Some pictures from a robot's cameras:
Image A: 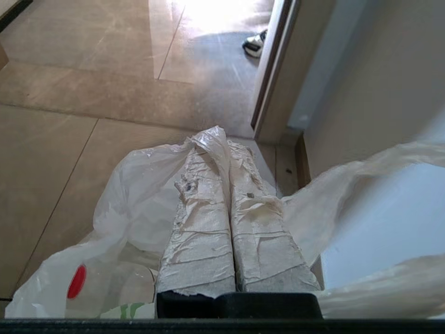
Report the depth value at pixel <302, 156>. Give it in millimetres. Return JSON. {"estimate_mm": 946}
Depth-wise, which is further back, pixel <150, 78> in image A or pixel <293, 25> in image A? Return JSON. {"estimate": "pixel <150, 78> in image A"}
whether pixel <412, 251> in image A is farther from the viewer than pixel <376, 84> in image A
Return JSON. {"estimate": false}
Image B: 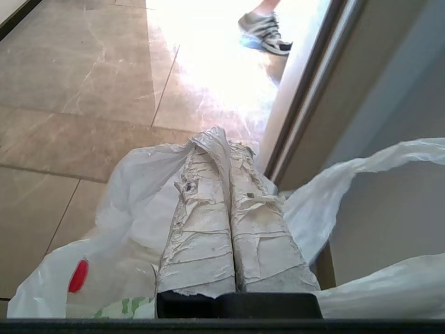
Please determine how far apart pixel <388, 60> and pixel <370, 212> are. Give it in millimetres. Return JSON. {"estimate_mm": 279}
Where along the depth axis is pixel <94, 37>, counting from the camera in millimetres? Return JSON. {"estimate_mm": 1302}
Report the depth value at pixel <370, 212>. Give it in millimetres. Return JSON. {"estimate_mm": 607}
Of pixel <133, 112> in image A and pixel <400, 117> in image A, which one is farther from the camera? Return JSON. {"estimate": "pixel <133, 112> in image A"}
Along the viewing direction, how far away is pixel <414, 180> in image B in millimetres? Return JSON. {"estimate_mm": 499}
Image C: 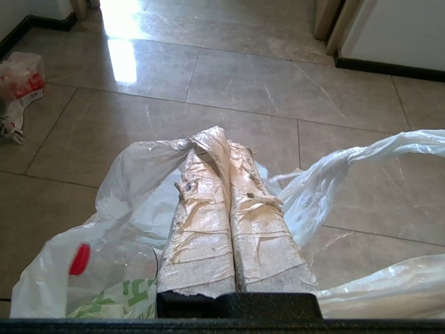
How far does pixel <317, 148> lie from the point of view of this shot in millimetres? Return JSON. {"estimate_mm": 1023}
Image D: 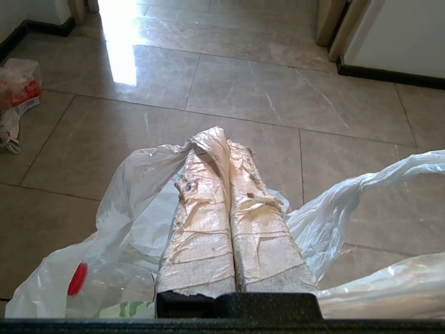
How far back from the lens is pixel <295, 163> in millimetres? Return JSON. {"estimate_mm": 976}
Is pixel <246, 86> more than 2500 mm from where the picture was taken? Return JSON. {"estimate": false}
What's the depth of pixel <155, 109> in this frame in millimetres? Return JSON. {"estimate_mm": 1051}
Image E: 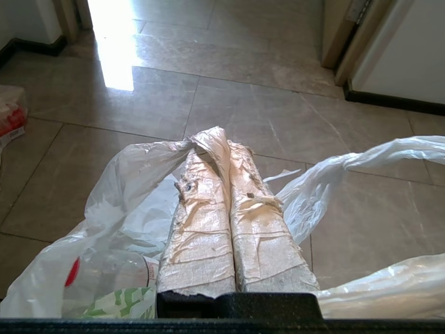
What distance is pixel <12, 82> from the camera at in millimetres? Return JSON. {"estimate_mm": 1059}
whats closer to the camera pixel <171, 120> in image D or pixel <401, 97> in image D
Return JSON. {"estimate": "pixel <171, 120> in image D"}
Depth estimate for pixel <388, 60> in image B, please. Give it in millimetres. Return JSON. {"estimate_mm": 493}
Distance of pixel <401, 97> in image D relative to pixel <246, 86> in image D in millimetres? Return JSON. {"estimate_mm": 623}
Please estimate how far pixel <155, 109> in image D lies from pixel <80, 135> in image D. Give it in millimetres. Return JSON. {"estimate_mm": 269}
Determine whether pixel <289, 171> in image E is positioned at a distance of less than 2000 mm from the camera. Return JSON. {"estimate": true}
